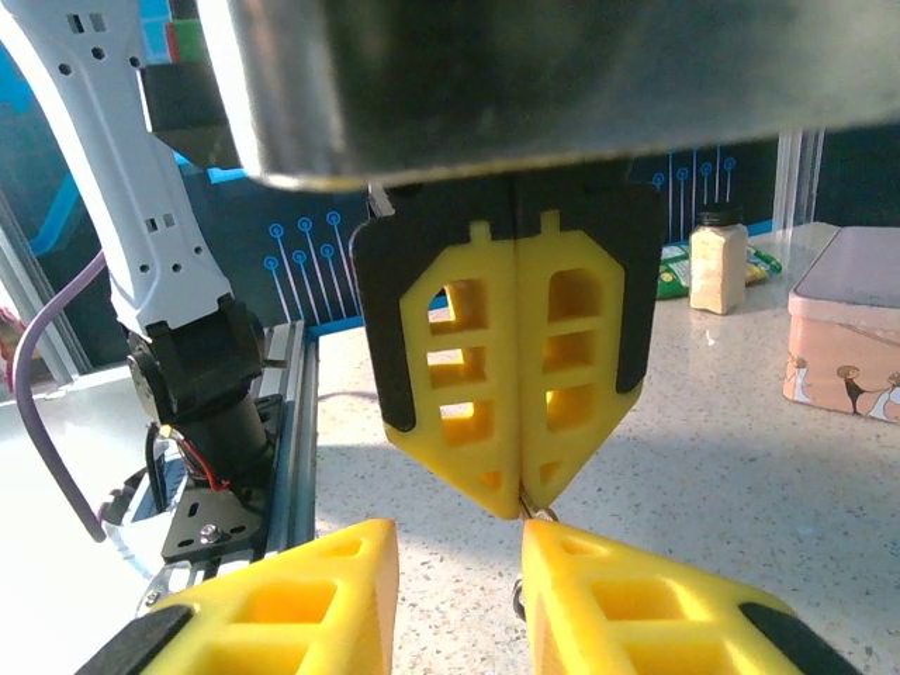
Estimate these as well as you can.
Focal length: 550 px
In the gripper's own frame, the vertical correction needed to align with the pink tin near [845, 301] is 6.4 cm down.
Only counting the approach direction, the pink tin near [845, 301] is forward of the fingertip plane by 27.2 cm.
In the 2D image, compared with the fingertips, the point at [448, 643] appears lower.
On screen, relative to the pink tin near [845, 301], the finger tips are lower.
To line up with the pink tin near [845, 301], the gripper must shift right.
